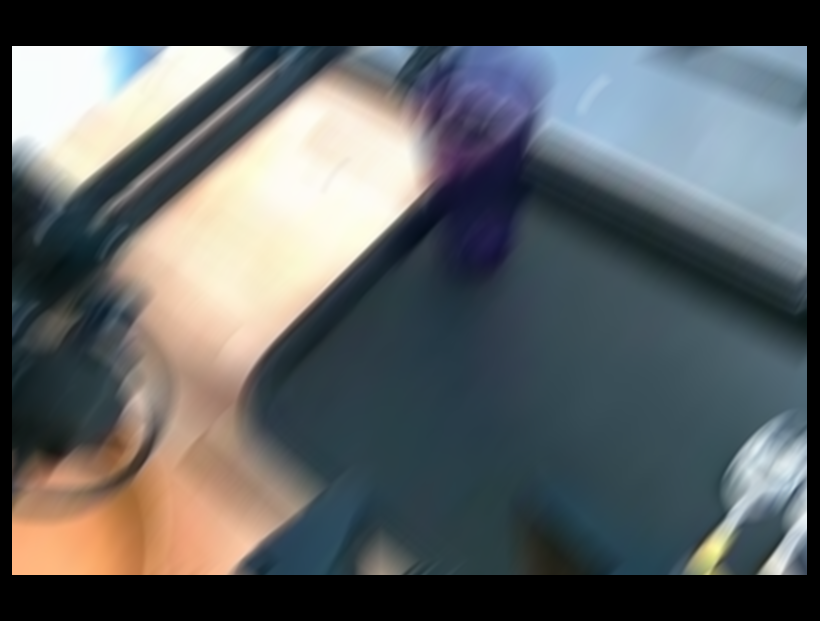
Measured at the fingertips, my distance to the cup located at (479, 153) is 39 cm.
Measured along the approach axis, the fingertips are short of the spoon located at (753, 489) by 31 cm.
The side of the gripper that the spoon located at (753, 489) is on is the right.
